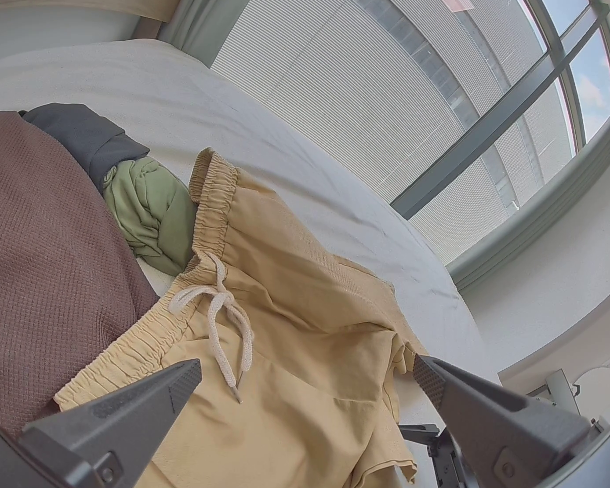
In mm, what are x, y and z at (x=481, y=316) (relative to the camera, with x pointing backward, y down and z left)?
(-1580, 606, -1481)

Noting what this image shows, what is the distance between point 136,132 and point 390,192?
1396 mm

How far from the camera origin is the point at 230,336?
0.178 metres

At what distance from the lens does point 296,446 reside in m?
0.157

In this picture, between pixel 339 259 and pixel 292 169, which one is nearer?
pixel 339 259

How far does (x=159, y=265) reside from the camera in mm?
191

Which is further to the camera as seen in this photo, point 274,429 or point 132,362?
point 274,429

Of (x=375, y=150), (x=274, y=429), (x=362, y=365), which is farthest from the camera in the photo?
(x=375, y=150)

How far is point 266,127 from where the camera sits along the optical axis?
0.679 metres

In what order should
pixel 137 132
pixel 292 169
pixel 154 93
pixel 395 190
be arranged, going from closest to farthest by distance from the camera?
pixel 137 132
pixel 154 93
pixel 292 169
pixel 395 190

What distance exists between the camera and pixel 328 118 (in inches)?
42.22

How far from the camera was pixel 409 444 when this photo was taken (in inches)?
9.23

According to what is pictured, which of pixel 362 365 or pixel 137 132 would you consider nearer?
pixel 362 365

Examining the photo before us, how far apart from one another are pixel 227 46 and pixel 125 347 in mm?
1191

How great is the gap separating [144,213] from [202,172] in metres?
0.076

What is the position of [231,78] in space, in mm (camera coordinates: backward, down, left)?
(-892, -769, 339)

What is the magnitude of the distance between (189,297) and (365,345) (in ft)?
0.612

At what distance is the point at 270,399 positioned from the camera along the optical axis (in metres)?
0.175

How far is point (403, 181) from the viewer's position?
1.355 metres

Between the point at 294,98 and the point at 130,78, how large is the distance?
2.655 ft

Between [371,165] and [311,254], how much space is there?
121.9 cm

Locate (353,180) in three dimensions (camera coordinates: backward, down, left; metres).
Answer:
(-1.039, -0.299, -0.226)

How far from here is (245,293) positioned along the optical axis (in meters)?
0.208
